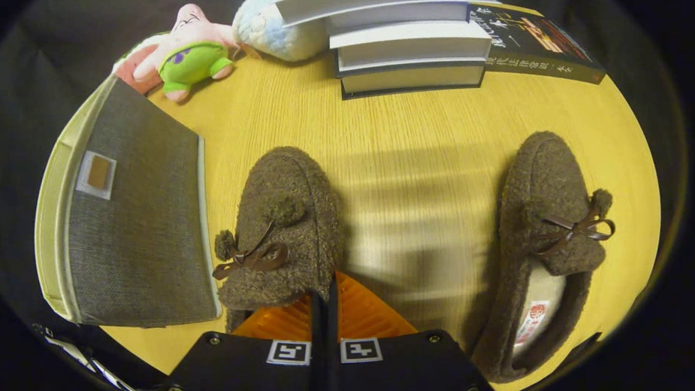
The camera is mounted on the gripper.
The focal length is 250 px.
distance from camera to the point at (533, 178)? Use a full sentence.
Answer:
In camera coordinates, the point at (533, 178) has a depth of 14 cm.
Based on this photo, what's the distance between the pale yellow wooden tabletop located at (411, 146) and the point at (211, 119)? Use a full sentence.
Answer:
Measured in 3D, the distance from the pale yellow wooden tabletop located at (411, 146) to the point at (211, 119) is 28 cm.
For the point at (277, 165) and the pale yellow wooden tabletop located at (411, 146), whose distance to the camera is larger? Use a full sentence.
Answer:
Of the pair the point at (277, 165) and the pale yellow wooden tabletop located at (411, 146), the one farther out is the pale yellow wooden tabletop located at (411, 146).
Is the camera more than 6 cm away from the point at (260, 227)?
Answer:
yes
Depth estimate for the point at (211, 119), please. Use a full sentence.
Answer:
The point at (211, 119) sits 31 cm from the camera.
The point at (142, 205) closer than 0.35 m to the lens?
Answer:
yes
